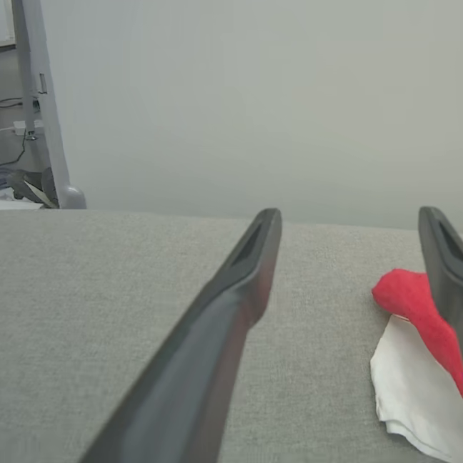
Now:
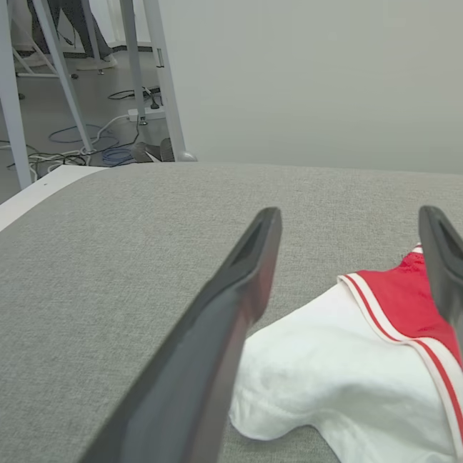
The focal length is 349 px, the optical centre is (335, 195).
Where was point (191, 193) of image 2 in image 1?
[56, 256]
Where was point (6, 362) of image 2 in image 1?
out of view
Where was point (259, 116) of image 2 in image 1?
[158, 151]
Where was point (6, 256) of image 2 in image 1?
out of view
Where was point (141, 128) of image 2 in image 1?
[28, 143]
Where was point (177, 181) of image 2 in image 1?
[42, 240]
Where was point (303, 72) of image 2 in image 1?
[207, 111]
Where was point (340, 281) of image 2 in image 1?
hidden
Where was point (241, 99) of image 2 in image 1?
[137, 133]
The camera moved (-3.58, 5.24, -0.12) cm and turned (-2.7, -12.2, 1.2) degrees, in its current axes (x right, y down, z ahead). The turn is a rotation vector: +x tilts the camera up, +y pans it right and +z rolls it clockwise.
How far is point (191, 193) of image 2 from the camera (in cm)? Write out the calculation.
In image 1: (56, 256)
Lens distortion: too large to triangulate
Depth ≈ 39.9 cm
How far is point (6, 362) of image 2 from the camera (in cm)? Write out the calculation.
In image 1: out of view, so can't triangulate
Depth ≈ 21.5 cm
